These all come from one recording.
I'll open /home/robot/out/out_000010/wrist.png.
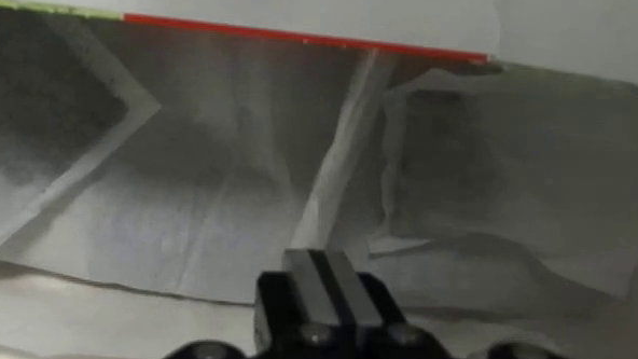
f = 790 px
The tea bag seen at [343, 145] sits 229 mm from the camera.
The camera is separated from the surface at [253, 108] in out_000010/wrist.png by 231 mm.
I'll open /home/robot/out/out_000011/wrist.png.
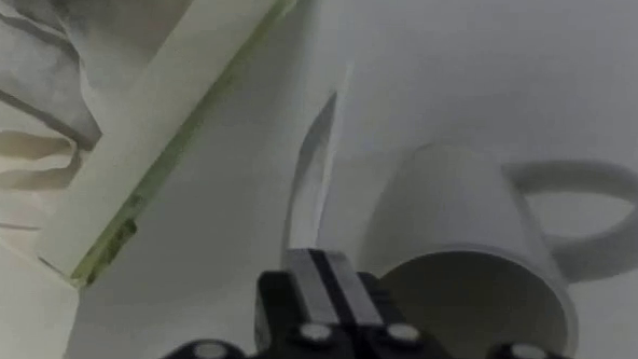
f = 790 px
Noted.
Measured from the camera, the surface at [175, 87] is 214 mm away.
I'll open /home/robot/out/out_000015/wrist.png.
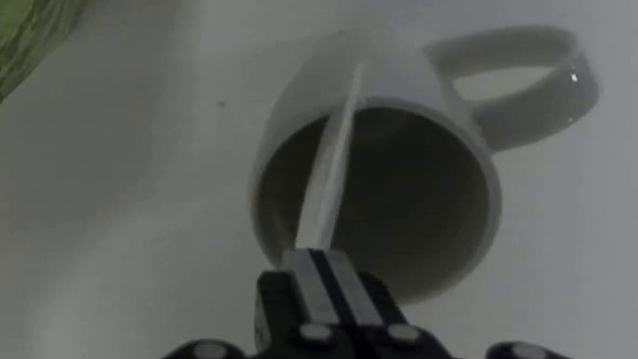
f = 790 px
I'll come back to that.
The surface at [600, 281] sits 371 mm from the camera.
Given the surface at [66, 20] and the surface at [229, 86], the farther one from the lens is the surface at [229, 86].
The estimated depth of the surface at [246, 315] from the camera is 398 mm.
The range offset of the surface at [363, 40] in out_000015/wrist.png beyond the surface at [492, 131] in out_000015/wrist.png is 61 mm.
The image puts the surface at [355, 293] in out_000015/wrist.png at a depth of 150 mm.
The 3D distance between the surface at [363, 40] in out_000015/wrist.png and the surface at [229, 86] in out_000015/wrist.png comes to 63 mm.
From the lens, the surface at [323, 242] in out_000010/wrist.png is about 237 mm away.
